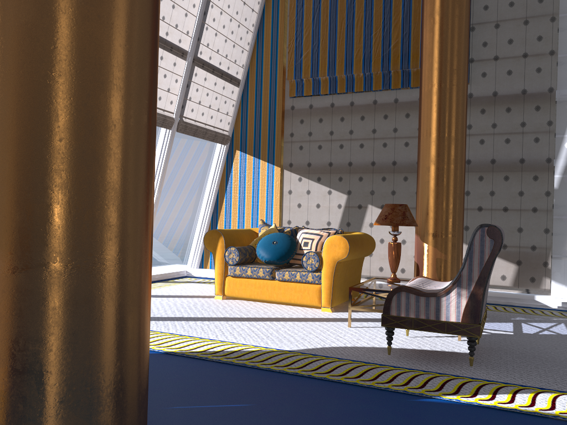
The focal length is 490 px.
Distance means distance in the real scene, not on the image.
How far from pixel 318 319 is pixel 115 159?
384cm

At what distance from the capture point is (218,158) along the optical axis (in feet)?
26.6

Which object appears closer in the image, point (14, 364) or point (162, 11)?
point (14, 364)

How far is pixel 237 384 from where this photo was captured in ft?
9.48

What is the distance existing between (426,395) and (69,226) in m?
2.30

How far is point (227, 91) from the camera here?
772 cm

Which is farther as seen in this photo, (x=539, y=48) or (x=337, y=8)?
(x=337, y=8)

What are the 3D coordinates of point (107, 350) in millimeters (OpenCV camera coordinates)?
(-446, 318, 1176)

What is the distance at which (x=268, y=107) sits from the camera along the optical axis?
310 inches

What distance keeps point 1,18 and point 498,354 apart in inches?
145

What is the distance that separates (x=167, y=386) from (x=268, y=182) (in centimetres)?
527

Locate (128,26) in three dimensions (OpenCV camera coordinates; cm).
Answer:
(-41, -47, 120)

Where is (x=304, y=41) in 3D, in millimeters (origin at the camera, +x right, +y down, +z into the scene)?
(163, -2694, 7494)

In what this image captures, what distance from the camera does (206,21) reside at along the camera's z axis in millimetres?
6822

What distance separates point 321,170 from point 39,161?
6.53 metres

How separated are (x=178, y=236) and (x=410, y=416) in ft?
101

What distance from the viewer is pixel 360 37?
7.14 meters

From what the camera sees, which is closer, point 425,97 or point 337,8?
point 425,97

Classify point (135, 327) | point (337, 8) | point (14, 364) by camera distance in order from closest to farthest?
point (14, 364) < point (135, 327) < point (337, 8)

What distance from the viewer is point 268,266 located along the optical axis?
18.2 ft

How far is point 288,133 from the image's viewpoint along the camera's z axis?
775cm

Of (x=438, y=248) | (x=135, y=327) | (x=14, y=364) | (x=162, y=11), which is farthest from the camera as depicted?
(x=162, y=11)

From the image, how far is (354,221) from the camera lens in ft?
23.9
